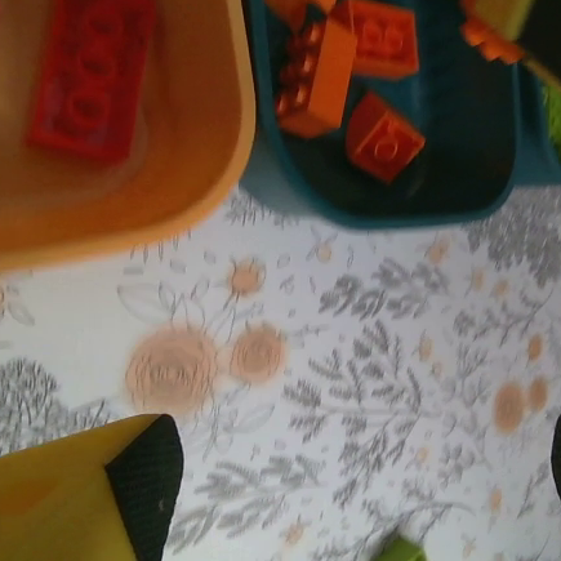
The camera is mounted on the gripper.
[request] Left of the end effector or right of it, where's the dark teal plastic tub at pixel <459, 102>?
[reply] Right.
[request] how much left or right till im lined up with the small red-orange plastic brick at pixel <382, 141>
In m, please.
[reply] 0.011 metres to the right, approximately.
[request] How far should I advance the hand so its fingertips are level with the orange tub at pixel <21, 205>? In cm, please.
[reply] About 10.1 centimetres, forward only.
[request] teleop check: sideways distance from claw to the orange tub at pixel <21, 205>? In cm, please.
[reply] 12.5 centimetres to the left.
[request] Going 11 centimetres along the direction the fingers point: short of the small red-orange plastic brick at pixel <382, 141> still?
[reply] yes
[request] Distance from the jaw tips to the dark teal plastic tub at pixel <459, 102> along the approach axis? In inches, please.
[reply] Approximately 9.4 inches.
